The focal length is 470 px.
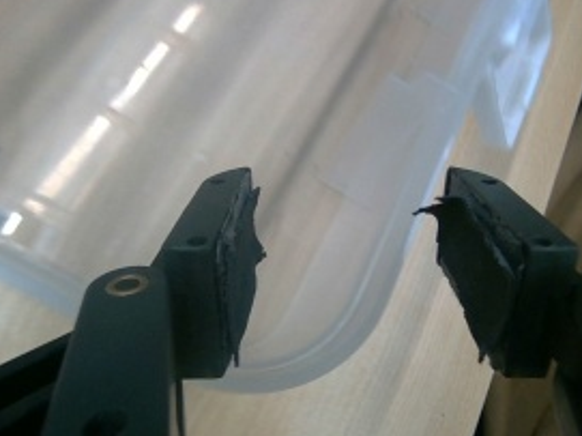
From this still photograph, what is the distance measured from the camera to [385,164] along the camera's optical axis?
0.23 m

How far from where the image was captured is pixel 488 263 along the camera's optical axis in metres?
0.09

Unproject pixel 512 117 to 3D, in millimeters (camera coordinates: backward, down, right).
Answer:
(-189, -42, 92)

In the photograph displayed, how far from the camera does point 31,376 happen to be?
70mm

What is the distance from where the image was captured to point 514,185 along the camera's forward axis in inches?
9.64

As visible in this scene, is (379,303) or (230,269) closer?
(230,269)

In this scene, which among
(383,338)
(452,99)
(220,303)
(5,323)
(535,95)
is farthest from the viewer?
(535,95)

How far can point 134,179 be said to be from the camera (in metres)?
0.21

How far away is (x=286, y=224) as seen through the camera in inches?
8.54

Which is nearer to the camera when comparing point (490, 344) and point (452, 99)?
point (490, 344)

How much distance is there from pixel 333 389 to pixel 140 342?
155 millimetres

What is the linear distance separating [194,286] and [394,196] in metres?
0.17

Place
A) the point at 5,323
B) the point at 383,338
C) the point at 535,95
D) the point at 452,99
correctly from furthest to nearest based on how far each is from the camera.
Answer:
the point at 535,95 > the point at 383,338 > the point at 5,323 > the point at 452,99

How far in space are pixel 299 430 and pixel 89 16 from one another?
21.3cm

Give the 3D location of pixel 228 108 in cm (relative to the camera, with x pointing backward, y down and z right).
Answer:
(-22.6, -5.3, -3.0)

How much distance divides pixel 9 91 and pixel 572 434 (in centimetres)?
23.7

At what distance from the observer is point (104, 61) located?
222 mm

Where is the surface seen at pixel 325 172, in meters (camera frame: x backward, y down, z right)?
(-0.227, -0.022, 0.017)

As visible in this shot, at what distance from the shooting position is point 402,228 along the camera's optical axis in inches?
8.92

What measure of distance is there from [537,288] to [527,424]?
204 mm

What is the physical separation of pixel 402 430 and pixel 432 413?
0.02 metres

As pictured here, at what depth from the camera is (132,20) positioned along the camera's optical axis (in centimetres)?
22.9
